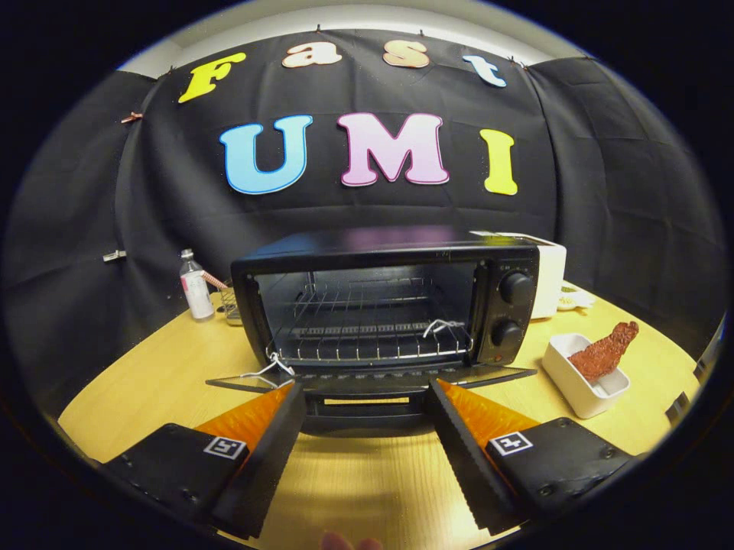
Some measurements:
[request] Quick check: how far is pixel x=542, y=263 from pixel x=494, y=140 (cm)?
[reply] 71.9 cm
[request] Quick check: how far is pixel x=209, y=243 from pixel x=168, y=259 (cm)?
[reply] 20.1 cm
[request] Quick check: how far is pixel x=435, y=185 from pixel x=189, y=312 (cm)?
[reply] 91.0 cm
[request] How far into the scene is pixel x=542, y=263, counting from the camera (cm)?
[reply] 37.5 cm
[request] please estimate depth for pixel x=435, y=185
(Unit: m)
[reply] 0.778 m
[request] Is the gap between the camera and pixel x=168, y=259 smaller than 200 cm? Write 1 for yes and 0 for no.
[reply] 1
